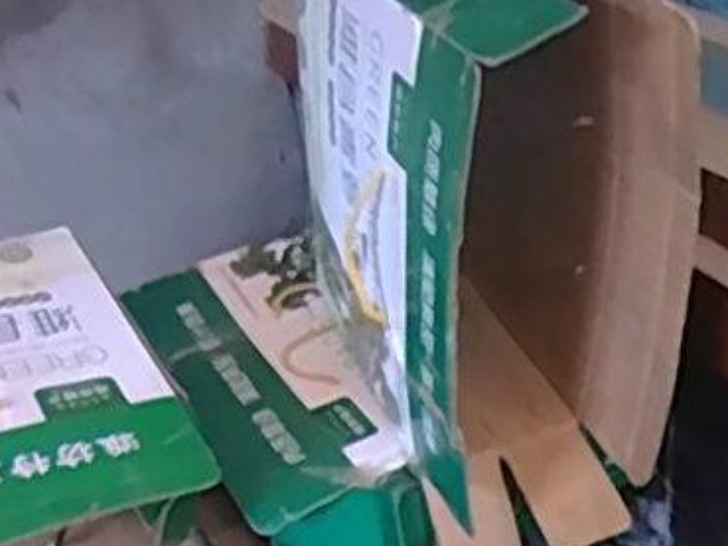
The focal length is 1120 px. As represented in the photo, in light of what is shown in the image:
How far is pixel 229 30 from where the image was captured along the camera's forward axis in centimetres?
137.1

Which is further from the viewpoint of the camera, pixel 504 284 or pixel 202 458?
pixel 504 284

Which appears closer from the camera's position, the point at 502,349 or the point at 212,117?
the point at 502,349

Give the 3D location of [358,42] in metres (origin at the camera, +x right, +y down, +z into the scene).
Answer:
(-0.004, -0.154, 0.744)

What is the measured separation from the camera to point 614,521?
817mm

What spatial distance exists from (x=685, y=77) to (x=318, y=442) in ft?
1.336

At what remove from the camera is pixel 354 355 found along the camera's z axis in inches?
37.46

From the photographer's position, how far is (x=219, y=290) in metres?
1.063

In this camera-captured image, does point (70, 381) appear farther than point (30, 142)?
No

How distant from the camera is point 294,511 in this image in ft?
2.720

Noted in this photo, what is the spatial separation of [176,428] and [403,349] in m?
0.166

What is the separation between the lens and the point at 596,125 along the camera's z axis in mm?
766

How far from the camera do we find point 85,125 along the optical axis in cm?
131.6

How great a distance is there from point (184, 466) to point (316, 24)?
13.19 inches

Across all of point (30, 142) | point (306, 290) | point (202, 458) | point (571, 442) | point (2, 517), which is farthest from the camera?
point (30, 142)

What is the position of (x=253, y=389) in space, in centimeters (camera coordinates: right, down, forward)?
(-9.3, 9.8, 94.7)

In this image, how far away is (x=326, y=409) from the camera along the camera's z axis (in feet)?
2.979

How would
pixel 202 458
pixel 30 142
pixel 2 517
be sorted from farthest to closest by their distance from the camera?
pixel 30 142 → pixel 202 458 → pixel 2 517

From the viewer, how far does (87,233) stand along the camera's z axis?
1427 millimetres

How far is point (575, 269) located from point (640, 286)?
0.084 metres

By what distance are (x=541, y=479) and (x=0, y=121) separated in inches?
30.87

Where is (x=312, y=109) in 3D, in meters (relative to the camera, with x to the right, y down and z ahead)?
(-0.040, -0.127, 0.870)

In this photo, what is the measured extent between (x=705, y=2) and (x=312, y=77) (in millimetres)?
288
